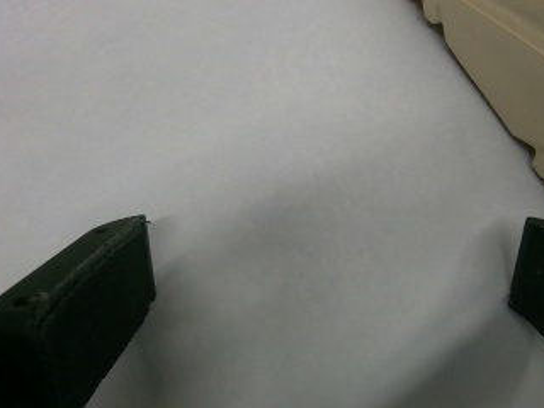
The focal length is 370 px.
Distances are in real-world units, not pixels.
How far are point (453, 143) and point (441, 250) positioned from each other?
0.04m

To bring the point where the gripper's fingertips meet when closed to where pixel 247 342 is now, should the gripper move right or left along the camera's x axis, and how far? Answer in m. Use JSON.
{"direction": "left", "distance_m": 0.025}

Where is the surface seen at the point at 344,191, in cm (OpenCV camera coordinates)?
(2.3, -0.4, 11.3)

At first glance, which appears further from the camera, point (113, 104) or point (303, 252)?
point (113, 104)

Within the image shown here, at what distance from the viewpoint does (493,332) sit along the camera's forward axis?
8.1cm

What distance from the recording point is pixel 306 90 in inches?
5.11

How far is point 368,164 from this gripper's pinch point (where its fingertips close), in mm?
24

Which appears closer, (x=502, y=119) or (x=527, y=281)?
(x=527, y=281)

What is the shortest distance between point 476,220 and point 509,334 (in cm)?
3.6

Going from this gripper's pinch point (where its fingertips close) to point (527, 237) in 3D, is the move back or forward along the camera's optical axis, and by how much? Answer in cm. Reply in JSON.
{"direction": "back", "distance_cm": 3.4}

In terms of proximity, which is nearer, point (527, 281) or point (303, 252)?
point (527, 281)

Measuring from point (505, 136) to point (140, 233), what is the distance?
0.377 ft

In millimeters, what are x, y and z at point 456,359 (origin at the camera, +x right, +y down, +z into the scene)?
(42, 35, 80)

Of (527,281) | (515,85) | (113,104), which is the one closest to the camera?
(527,281)

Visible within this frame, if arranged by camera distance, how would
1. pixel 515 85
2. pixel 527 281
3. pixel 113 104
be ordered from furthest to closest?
pixel 113 104
pixel 515 85
pixel 527 281

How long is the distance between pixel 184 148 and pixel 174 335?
61 millimetres

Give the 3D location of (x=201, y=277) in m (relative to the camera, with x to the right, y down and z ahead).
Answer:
(-0.020, 0.021, 0.106)

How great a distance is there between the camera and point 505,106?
112 millimetres

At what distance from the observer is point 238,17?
147 millimetres

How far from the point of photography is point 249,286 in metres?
0.10

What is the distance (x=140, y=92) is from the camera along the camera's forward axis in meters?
0.14

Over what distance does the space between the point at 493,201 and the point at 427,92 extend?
0.146ft

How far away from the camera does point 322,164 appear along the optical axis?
0.386 feet

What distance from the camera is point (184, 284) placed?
0.332 feet

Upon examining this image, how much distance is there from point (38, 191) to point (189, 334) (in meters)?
0.07

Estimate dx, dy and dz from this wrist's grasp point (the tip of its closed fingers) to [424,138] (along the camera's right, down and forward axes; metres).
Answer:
(0.032, -0.029, 0.006)

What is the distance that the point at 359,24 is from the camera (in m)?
0.14
